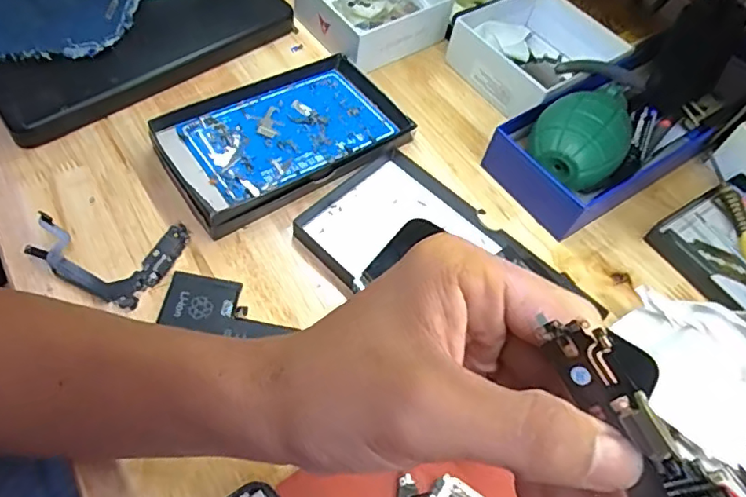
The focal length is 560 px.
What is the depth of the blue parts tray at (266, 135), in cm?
42.6
